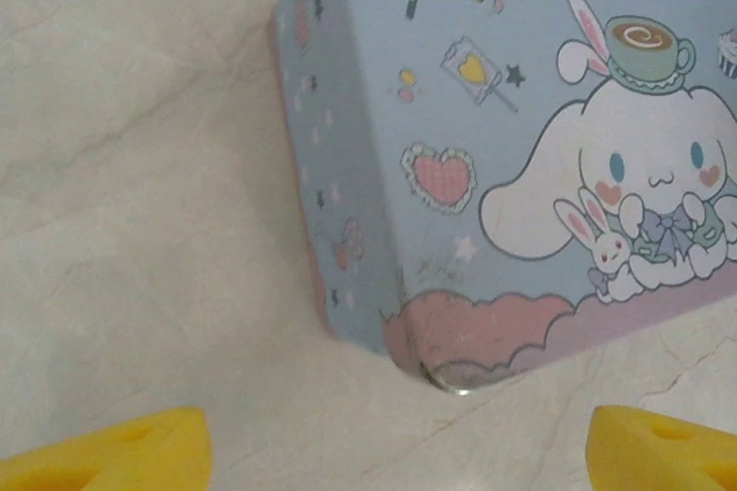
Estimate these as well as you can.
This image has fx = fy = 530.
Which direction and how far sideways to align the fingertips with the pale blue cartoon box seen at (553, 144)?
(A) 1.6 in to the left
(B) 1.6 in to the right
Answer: B
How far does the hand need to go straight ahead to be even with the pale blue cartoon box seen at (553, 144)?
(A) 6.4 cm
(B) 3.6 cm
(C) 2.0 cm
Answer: A
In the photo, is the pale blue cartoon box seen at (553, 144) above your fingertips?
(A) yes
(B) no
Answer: A
